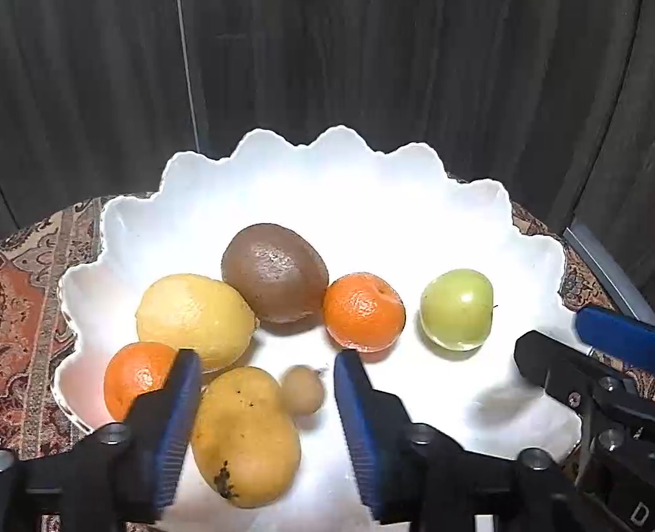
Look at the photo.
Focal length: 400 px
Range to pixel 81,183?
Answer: About 61.7 centimetres
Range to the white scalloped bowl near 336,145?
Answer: About 29.3 centimetres
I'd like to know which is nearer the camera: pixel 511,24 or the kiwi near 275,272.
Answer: The kiwi near 275,272
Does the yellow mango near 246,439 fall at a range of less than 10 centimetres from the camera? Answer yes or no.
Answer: No
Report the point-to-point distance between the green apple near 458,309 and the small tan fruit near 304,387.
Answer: About 10.1 centimetres
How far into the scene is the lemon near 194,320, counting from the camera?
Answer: About 18.4 centimetres
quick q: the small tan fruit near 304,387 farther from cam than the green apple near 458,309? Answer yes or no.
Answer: No
